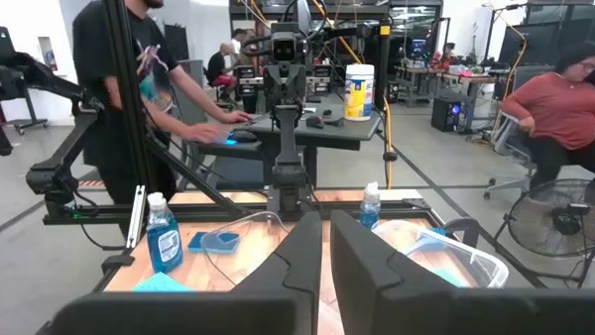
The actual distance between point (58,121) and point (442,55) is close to 21 feet.
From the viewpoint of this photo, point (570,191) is 6 feet away.
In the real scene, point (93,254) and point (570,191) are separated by 10 feet, point to point.
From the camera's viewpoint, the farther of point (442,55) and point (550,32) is point (442,55).
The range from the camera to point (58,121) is 17 feet.
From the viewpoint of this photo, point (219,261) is 2 feet away.
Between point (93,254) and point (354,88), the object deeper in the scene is point (93,254).
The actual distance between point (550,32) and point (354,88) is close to 14 feet.
